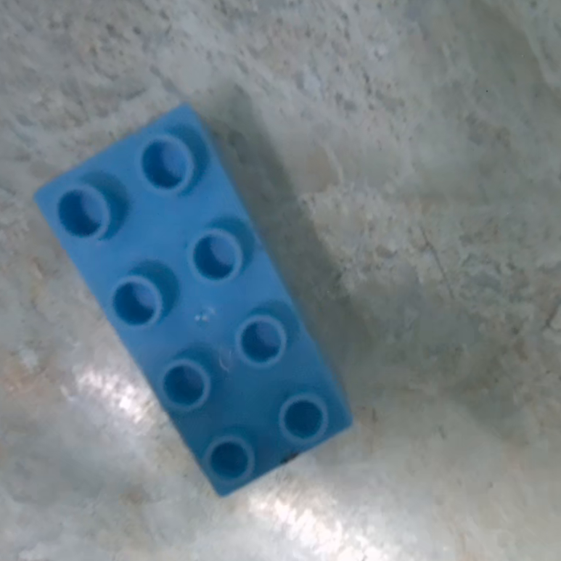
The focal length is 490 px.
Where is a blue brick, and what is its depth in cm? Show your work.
Location: (146, 217)
Opposite edges: (126, 346), (272, 262)
Size in pixels = √((272 - 126)² + (346 - 262)²) = 168 px
Physical size ≈ 3.1 cm
Distance from the camera = focal length · physical size / size in pixels = 490 · 3.1 / 168 = 9.0 cm
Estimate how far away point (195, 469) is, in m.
0.121
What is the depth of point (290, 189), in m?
0.109
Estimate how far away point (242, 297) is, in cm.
9.4
